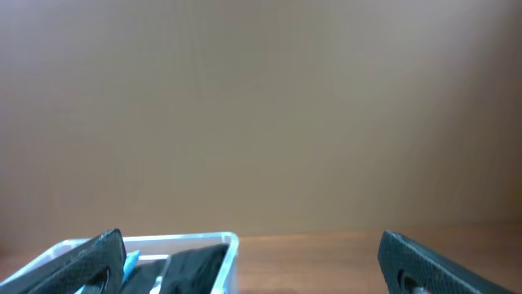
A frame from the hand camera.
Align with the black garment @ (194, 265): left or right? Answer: left
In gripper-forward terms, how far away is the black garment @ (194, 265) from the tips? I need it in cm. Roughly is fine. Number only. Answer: 22
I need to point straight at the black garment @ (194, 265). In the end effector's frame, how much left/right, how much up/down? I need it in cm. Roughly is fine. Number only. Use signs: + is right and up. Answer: [-10, -27]
